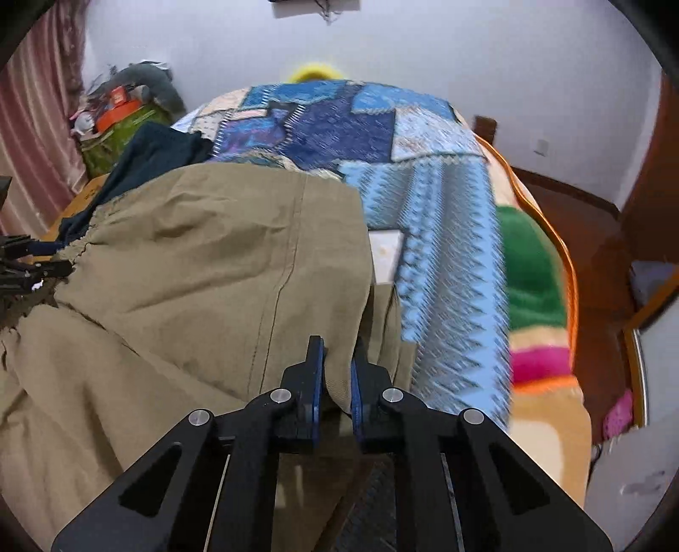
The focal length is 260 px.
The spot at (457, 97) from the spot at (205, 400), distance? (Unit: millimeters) Close to 1452 millimetres.
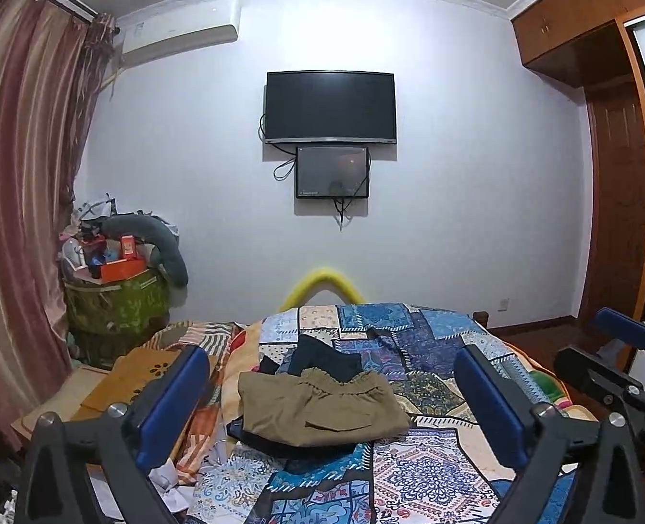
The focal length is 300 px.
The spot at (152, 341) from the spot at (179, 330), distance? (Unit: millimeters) Close to 129 millimetres.
